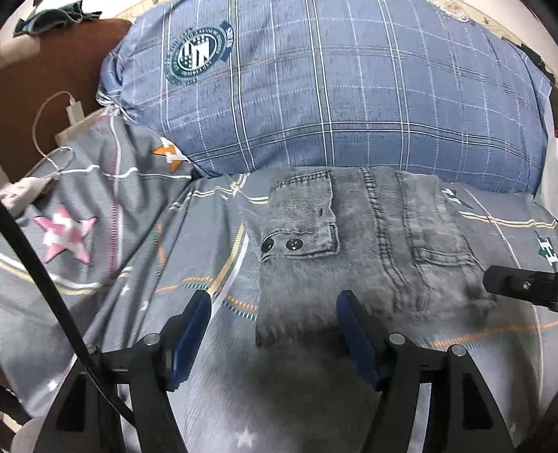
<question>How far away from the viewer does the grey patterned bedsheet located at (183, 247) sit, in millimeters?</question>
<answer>301 millimeters from the camera.</answer>
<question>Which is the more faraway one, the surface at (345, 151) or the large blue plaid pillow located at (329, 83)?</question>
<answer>The surface at (345, 151) is deeper.</answer>
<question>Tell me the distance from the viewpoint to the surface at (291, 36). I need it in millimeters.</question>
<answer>The camera is 344 millimeters from the surface at (291, 36).</answer>
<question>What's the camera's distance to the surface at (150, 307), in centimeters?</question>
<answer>It's 22.6 centimeters away.</answer>
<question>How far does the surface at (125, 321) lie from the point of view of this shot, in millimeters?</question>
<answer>It's about 200 millimeters away.</answer>
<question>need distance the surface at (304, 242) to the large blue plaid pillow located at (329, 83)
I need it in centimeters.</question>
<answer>I'd say 34.9 centimeters.</answer>
